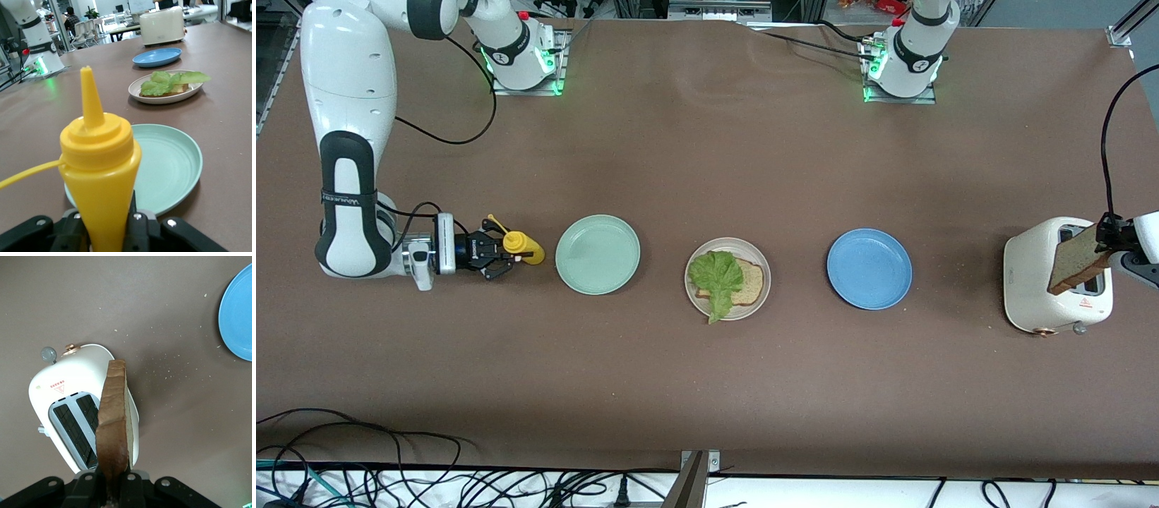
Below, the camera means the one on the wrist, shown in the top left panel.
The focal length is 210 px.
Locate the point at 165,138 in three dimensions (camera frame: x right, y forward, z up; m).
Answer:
(0.068, 0.351, -0.021)

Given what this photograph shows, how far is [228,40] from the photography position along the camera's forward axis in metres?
0.911

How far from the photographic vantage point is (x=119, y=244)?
0.387 feet

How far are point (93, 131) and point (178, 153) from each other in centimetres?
25.4

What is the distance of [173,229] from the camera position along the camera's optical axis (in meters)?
0.104

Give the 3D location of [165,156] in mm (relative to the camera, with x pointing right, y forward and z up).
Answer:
(62, 322, -47)

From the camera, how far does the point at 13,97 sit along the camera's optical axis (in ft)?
2.689

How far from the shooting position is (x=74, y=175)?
0.289 ft

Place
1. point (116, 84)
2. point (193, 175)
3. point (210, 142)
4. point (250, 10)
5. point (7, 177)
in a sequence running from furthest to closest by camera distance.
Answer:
point (250, 10), point (116, 84), point (7, 177), point (210, 142), point (193, 175)

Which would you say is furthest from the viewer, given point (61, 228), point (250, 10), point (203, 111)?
point (250, 10)

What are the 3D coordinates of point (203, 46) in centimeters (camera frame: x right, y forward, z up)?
(34.8, 90.9, 35.7)

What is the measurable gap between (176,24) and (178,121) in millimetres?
852

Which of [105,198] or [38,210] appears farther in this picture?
[38,210]

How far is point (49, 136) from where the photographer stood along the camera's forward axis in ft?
1.536

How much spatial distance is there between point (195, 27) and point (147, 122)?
128.0 cm

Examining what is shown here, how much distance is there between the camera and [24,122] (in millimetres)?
573

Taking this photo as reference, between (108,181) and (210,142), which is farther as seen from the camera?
(210,142)

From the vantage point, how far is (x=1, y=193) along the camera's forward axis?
0.335m

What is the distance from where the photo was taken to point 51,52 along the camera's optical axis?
3.390ft

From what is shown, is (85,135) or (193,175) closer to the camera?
(85,135)

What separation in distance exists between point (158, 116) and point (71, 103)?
297 millimetres

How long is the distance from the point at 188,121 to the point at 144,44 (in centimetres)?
88.4

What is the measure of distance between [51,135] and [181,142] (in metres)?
0.299
